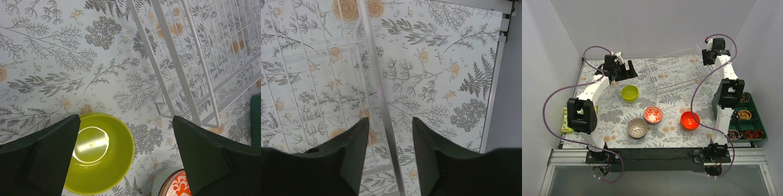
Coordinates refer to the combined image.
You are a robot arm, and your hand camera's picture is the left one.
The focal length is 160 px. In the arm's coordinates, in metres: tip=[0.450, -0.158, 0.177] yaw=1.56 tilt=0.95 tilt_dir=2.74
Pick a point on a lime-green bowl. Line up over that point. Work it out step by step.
Lime-green bowl: pixel (100, 159)
Where the gripper would land: (98, 111)
Offset right in the image ≈ 0.016 m
Offset up in the image ≈ -0.086 m
Image right, in the arm's axes = (cos(yaw), sin(yaw)) = (cos(1.56), sin(1.56)) = (0.011, 1.000)
Image up, in the arm's axes = (-sin(yaw), cos(yaw)) = (-1.000, 0.011)
Move = offset right × image right + offset up × image up = 0.016 × (0.011, 1.000) + (-0.086) × (-1.000, 0.011) = (0.086, 0.015) m
New position = tip + move = (0.450, -0.158) + (0.086, 0.015) = (0.536, -0.143) m
Length of the move = √(0.086² + 0.015²) = 0.087 m
Lined up to begin with (within 0.02 m)? 0.087 ≥ 0.02, so no
